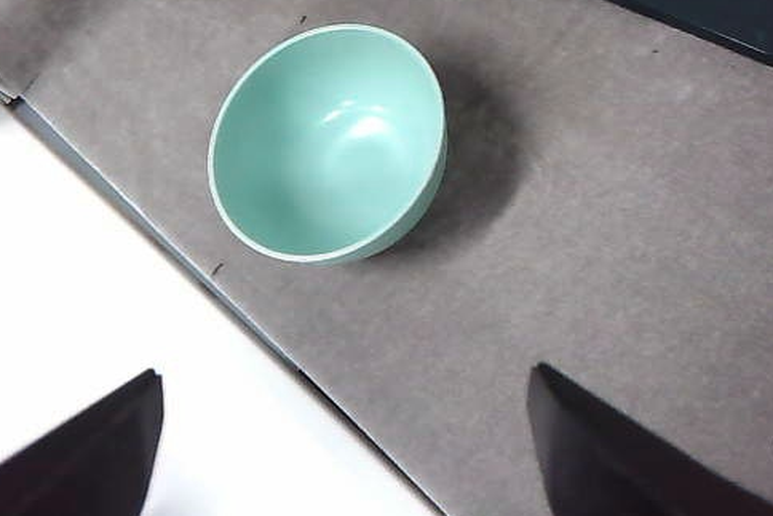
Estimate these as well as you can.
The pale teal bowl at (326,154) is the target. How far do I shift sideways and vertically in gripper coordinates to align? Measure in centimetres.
1.0 cm to the left; 3.7 cm down
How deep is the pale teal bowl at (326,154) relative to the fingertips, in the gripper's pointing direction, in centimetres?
27.1 cm
